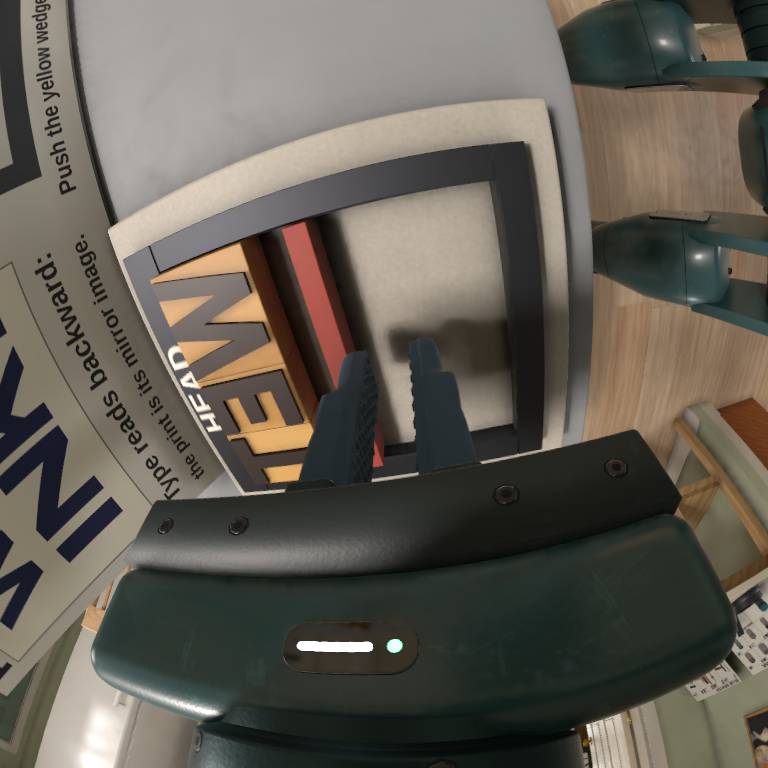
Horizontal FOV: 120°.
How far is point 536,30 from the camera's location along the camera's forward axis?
105 millimetres

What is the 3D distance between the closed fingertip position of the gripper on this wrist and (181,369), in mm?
112

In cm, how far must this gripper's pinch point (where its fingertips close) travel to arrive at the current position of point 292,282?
6.0

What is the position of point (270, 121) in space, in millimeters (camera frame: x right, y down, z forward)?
(-54, -124, 136)

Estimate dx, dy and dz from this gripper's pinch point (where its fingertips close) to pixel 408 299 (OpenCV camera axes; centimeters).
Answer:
(0.7, -3.1, 1.0)

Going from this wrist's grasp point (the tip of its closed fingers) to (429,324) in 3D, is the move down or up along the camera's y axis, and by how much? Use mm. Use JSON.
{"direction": "up", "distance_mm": 20}

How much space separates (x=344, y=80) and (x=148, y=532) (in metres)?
0.186

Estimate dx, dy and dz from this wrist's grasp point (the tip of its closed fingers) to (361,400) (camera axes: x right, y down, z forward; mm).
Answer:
(-11, 13, -32)

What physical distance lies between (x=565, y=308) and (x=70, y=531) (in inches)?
11.82

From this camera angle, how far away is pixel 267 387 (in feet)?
0.530

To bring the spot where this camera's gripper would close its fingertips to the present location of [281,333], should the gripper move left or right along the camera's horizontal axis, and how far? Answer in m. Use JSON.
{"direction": "left", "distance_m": 0.050}

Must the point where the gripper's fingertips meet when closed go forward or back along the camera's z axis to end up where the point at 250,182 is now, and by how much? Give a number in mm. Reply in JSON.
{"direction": "back", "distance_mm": 19}

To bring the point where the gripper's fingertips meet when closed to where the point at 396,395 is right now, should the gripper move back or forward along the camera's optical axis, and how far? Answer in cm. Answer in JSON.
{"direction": "forward", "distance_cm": 3.8}

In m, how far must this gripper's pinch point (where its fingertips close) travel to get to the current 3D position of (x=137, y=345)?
0.154

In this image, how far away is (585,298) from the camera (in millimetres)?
179

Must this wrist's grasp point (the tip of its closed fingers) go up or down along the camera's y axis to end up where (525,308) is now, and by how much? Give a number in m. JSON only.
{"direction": "up", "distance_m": 0.026}

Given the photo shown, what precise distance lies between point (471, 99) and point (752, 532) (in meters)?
1.519

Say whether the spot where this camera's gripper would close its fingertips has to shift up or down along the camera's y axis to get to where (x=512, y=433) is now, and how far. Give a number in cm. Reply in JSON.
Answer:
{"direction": "down", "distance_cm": 3.5}

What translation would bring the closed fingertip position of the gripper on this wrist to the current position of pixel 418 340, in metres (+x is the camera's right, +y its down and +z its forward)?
(0.010, -0.009, -0.010)

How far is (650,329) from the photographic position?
3.457 feet
